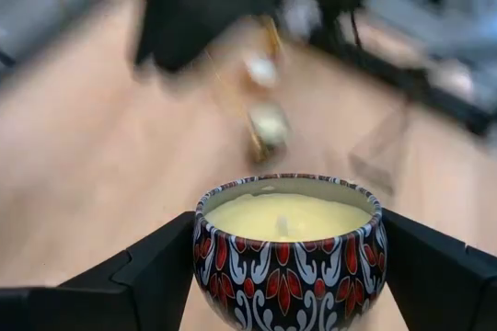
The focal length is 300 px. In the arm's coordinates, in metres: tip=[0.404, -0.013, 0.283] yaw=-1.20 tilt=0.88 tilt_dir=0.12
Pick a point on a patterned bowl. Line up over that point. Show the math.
Patterned bowl: pixel (279, 286)
Spot straight below the gripper: (280, 220)
Offset right in the picture ≈ -0.012 m
Offset up in the picture ≈ -0.026 m
Picture right, in the arm's axes = (cos(yaw), sin(yaw)) = (cos(-1.20), sin(-1.20)) = (0.362, -0.932)
Picture up, in the arm's axes = (-sin(yaw), cos(yaw)) = (0.932, 0.362)
Move = offset right × picture right + offset up × picture up = -0.012 × (0.362, -0.932) + (-0.026) × (0.932, 0.362) = (-0.029, 0.002) m
New position = tip + move = (0.404, -0.013) + (-0.029, 0.002) = (0.375, -0.011) m
Length of the move = √((-0.029)² + 0.002²) = 0.029 m
Lined up before the move (within 0.02 m)? 0.029 ≥ 0.02, so no
